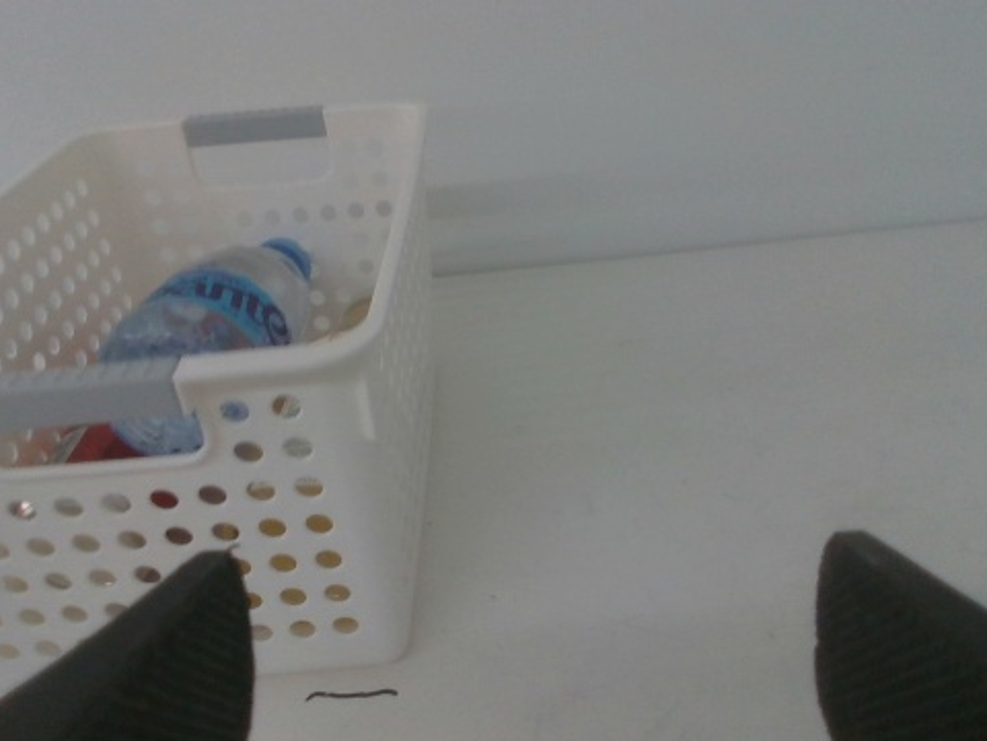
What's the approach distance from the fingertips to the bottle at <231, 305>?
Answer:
10.1 in
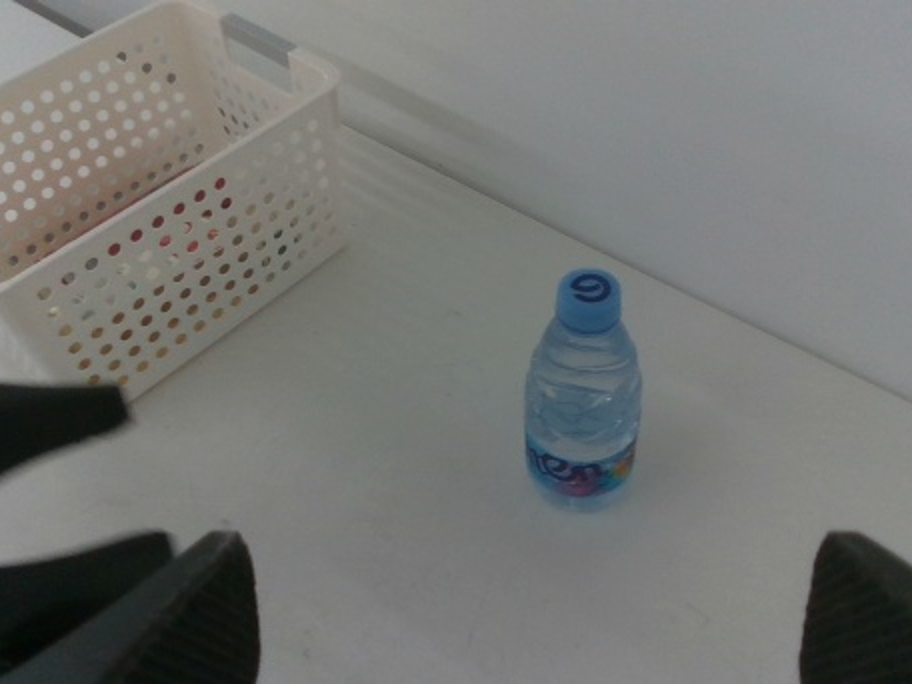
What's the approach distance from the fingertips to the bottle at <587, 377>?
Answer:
12.7 in
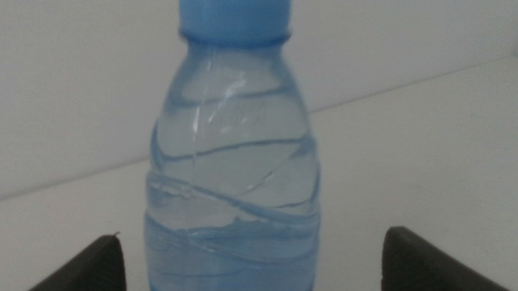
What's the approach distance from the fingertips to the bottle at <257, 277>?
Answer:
4.5 in
